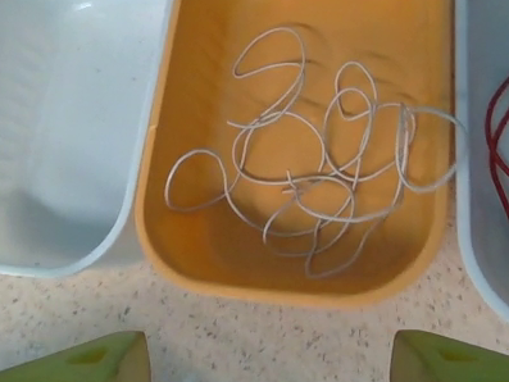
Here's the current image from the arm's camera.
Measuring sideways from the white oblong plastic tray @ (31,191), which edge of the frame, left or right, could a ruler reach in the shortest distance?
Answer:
left
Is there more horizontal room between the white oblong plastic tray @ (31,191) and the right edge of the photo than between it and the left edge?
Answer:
yes
